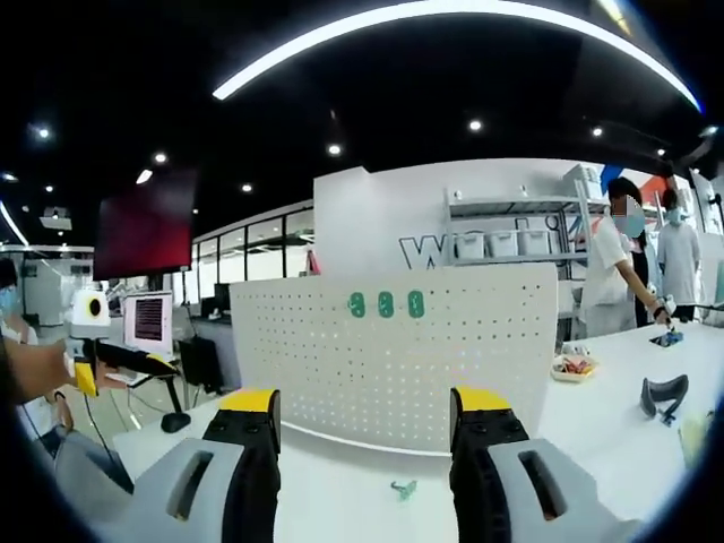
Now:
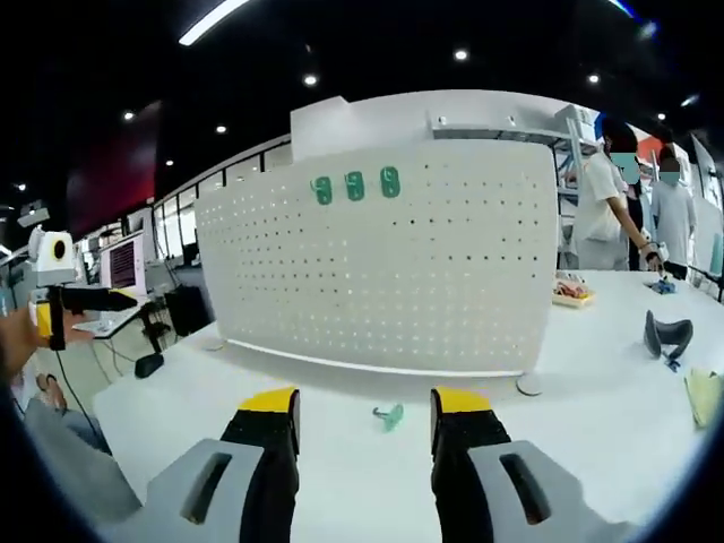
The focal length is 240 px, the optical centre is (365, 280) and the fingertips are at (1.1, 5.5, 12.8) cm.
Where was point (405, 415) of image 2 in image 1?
[419, 488]
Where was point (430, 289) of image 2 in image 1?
[445, 378]
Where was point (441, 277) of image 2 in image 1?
[456, 370]
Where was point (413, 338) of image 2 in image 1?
[428, 417]
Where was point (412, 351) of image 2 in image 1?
[427, 428]
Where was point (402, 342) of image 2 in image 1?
[418, 420]
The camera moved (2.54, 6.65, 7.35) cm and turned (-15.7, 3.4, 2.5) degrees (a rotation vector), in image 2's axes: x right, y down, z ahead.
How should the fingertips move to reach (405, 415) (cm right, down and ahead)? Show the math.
Same point in image 1: (419, 488)
Lens distortion: too large to triangulate
Depth by eye ≈ 29.9 cm
Right of the camera ≈ 5.6 cm
Down from the camera ≈ 19.3 cm
From the fingertips = (right, down, depth) - fingertips = (5.6, 19.3, 29.9) - (1.1, 5.5, 12.8) = (4.5, 13.8, 17.1) cm
Would closing now pinch that exact spot? no
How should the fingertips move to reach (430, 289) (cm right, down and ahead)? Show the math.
Same point in image 1: (445, 378)
Lens distortion: too large to triangulate
Depth by eye ≈ 34.1 cm
Right of the camera ≈ 9.4 cm
Down from the camera ≈ 1.3 cm
From the fingertips = (right, down, depth) - fingertips = (9.4, 1.3, 34.1) - (1.1, 5.5, 12.8) = (8.3, -4.2, 21.3) cm
Would closing now pinch that exact spot? no
